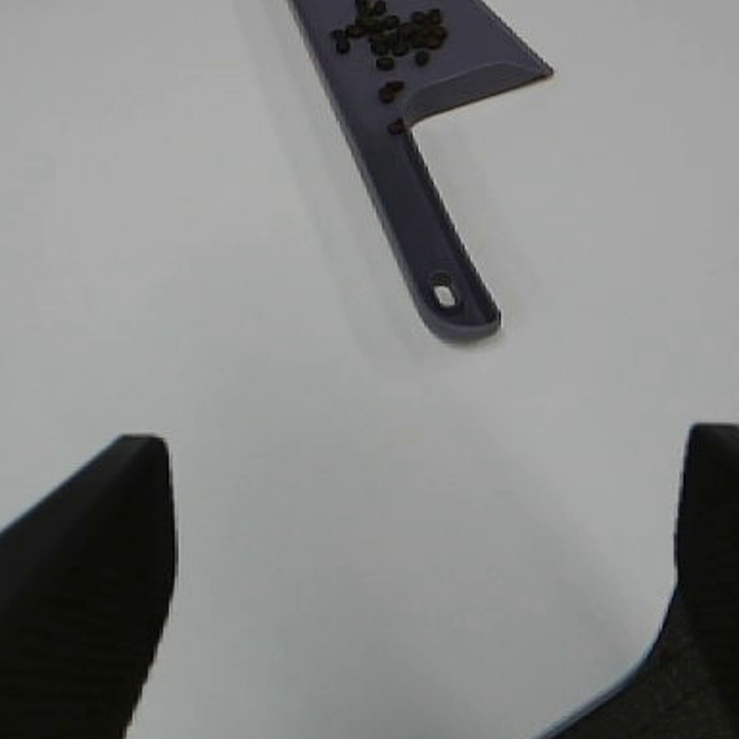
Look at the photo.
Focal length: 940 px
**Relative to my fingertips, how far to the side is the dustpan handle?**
That's 1.1 cm right.

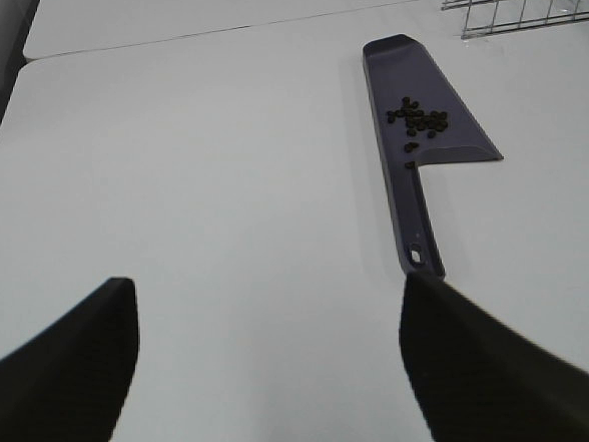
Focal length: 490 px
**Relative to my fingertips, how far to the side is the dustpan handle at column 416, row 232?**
That's 13.0 cm right.

